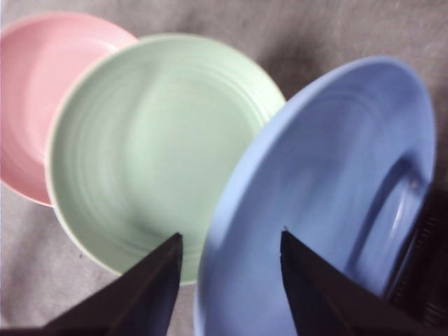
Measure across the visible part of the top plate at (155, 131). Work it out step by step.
Physical span ≈ 18.6 cm
Edges: (95, 260), (207, 38)
Apparent span = √((207 − 95)² + (260 − 38)²) = 249 px
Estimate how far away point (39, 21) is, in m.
0.302
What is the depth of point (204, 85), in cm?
26.1
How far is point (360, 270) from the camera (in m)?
0.216
